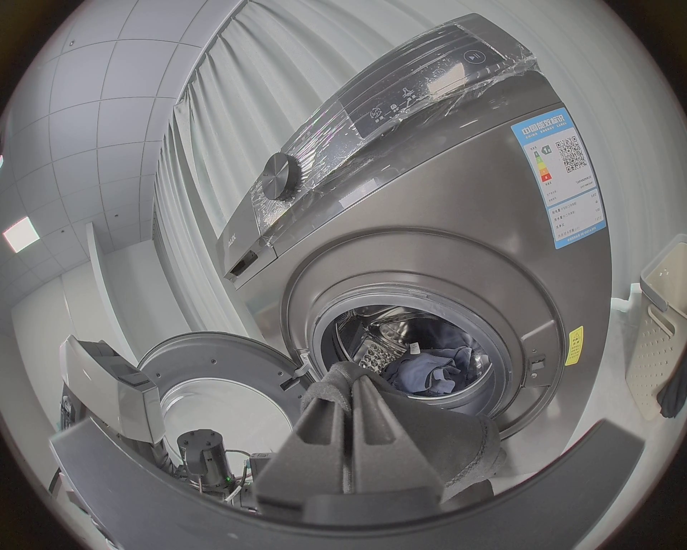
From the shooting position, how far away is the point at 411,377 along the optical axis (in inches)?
16.12

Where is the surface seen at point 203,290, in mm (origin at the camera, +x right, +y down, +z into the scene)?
(-1181, 135, 1325)

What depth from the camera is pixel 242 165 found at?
919mm

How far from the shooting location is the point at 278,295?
12.45 inches

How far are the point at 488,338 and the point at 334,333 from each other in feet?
0.933

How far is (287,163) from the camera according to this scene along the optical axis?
18.9cm

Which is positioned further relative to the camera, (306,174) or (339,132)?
(306,174)

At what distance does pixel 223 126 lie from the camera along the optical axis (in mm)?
904

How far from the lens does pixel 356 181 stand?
0.570ft

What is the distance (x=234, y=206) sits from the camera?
3.467ft

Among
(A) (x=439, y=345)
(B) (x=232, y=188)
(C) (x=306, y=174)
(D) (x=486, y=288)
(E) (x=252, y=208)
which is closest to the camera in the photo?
(D) (x=486, y=288)

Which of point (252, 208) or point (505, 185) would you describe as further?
point (252, 208)

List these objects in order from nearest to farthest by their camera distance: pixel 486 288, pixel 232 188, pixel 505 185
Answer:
1. pixel 505 185
2. pixel 486 288
3. pixel 232 188

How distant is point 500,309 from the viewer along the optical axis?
0.520 feet

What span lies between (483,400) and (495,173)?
1.045 ft

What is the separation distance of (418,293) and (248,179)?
1.121m

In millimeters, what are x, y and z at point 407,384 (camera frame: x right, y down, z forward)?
(160, 276, 412)

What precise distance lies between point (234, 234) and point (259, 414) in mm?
364

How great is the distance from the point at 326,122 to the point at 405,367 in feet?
1.773

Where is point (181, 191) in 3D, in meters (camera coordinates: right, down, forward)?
(-1.344, -0.685, 1.147)

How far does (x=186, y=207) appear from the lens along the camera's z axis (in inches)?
45.90

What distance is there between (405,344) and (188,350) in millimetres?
626

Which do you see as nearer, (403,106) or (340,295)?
(403,106)
